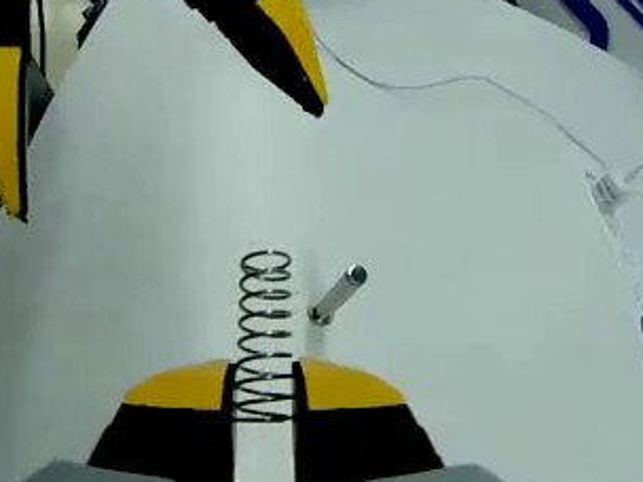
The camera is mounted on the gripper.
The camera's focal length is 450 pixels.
Prompt: Checking: how far is the point at (292, 140) from my camera right now (inches)? Round it.
Response: 14 inches

Prompt: Pick the farther one: the point at (45, 411) or the point at (567, 371).
Response: the point at (567, 371)

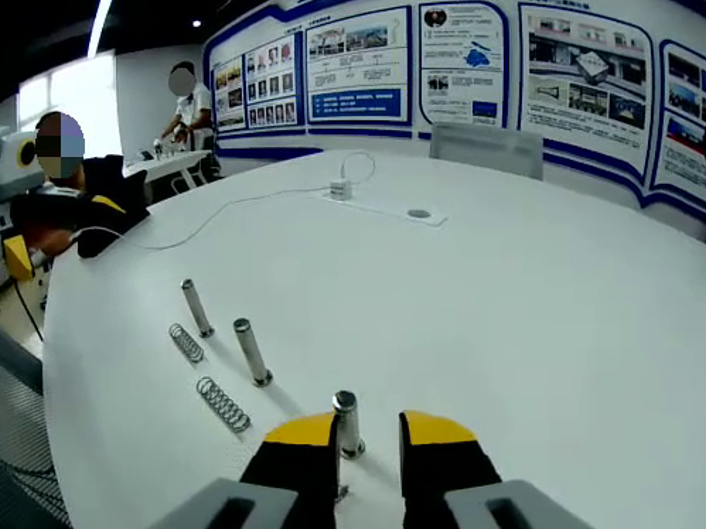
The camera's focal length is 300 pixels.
Prompt: Checking: how far is the point at (360, 86) from my camera right now (inches)? Round it.
Response: 90 inches

Prompt: Pick the farther one: the point at (211, 389) or the point at (330, 89).
Response: the point at (330, 89)

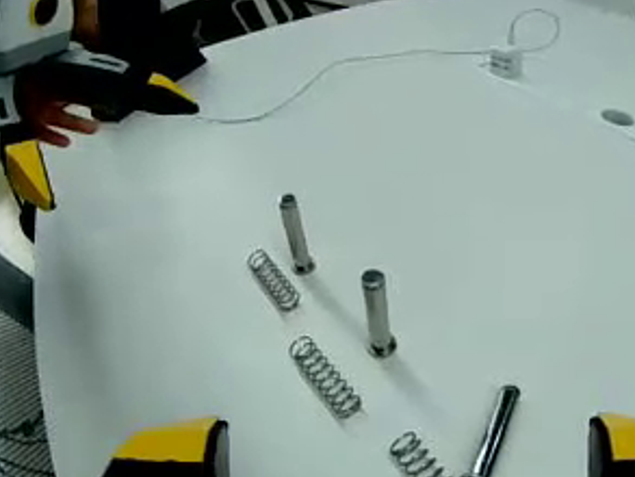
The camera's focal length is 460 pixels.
Prompt: Checking: how far is the point at (226, 363) from my camera right now (inches)? Round it.
Response: 11 inches

Prompt: Pick the farther one: the point at (174, 131) or the point at (633, 276).
Response: the point at (174, 131)

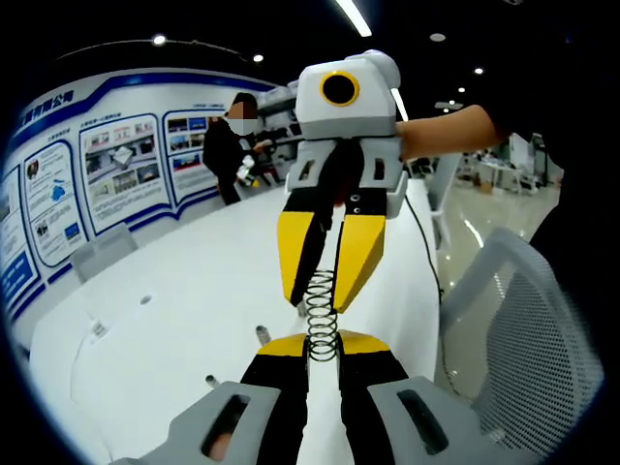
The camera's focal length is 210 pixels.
Prompt: Checking: how far is the point at (384, 217) from my camera right now (inches)? Round it.
Response: 4 inches

Prompt: Pick the farther one: the point at (465, 294) or the point at (351, 345).
Response: the point at (465, 294)

